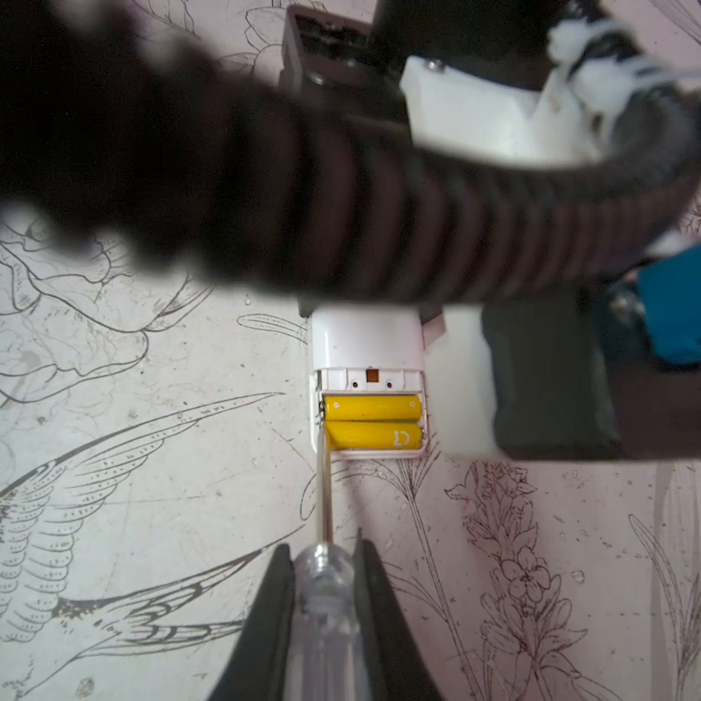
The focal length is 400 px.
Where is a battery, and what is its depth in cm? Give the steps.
Pixel: (372, 407)
Edge pixels: (325, 408), (422, 408)
Apparent size = 422 - 325 = 97 px
Actual size: about 4.3 cm
Distance = focal length * actual size / apparent size = 400 * 4.3 / 97 = 17.7 cm
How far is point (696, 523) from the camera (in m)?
0.203
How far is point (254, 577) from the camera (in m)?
0.158
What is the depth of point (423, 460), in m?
0.185
